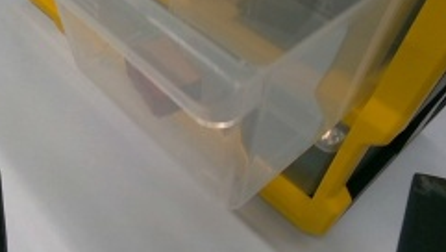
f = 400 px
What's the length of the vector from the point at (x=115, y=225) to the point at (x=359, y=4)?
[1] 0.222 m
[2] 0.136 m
1
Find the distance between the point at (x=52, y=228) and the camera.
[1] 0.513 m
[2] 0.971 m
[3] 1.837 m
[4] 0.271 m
4
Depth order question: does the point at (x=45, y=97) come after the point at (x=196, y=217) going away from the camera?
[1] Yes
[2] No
1
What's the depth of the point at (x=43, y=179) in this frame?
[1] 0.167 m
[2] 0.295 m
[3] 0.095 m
2
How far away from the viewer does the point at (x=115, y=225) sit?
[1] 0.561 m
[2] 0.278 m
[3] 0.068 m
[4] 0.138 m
2
